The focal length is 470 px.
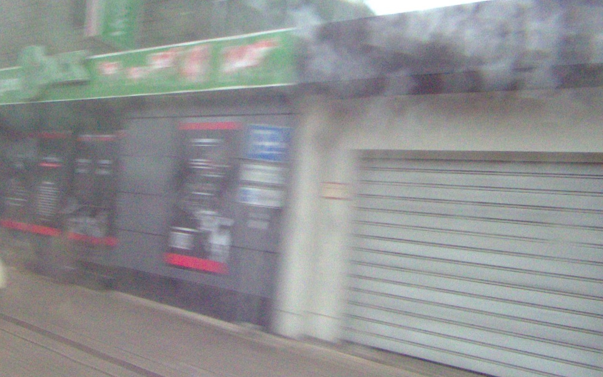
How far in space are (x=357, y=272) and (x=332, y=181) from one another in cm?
118

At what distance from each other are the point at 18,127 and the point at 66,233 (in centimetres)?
295

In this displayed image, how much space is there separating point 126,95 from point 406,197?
14.1ft

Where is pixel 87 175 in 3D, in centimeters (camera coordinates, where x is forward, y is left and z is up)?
(897, 417, 24)

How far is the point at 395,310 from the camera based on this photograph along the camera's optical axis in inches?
226

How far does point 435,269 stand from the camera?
557 centimetres

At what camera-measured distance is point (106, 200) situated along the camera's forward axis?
8534 mm

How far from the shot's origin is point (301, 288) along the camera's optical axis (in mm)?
5757

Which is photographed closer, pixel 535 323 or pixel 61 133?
pixel 535 323

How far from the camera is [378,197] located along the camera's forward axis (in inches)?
238

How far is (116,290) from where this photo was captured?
7.09 metres

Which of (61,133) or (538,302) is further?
(61,133)

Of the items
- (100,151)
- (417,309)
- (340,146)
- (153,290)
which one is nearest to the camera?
(417,309)

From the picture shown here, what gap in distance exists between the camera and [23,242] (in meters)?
9.38

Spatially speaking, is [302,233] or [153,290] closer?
[302,233]

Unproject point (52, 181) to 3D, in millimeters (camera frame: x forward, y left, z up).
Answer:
(9331, 5074, 139)

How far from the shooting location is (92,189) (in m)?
8.78

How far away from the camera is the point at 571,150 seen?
16.0ft

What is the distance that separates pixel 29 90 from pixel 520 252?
8.13 m

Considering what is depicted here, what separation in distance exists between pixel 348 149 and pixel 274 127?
3.17ft

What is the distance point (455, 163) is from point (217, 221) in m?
3.14

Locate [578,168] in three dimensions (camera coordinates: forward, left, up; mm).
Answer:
(5051, -2846, 184)

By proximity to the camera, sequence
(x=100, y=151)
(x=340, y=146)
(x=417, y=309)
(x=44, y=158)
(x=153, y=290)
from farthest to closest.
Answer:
(x=44, y=158) → (x=100, y=151) → (x=153, y=290) → (x=340, y=146) → (x=417, y=309)
